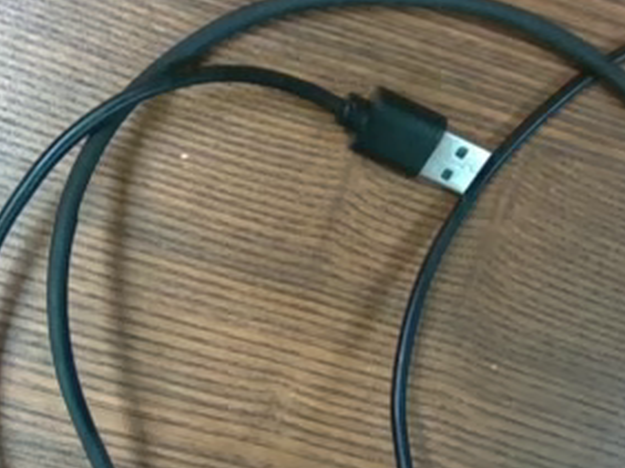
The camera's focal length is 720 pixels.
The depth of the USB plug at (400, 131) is 15.4 cm.
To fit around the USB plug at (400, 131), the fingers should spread 1.4 cm.
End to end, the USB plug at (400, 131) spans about 3.3 cm.
